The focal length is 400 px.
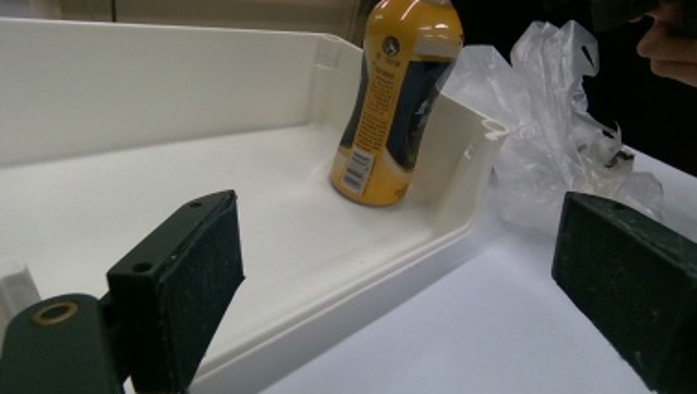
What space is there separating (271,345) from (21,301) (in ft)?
0.358

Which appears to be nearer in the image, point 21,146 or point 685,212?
point 21,146

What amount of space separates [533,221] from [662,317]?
0.250m

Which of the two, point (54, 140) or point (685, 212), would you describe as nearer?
point (54, 140)

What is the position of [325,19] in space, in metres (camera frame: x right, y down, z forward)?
(-0.109, -0.844, 1.917)

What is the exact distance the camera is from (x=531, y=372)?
0.672 ft

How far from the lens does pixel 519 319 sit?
235 mm

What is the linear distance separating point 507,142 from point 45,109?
0.309 meters

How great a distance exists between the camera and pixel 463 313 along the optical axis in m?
0.230

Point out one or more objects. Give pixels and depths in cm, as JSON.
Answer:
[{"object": "bag", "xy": [557, 142], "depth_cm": 29.4}, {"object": "bottle", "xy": [391, 96], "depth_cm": 25.6}, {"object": "tray", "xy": [196, 87], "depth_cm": 30.1}]

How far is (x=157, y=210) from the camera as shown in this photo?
0.243m

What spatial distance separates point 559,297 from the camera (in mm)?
257

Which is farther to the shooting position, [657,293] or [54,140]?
[54,140]

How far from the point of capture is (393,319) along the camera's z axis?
0.707 feet

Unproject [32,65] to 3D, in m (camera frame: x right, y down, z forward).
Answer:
(-0.182, -0.076, 0.234)

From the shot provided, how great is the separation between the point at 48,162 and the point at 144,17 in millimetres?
1392

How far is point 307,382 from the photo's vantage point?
0.176 metres

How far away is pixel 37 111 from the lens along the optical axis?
0.805 ft
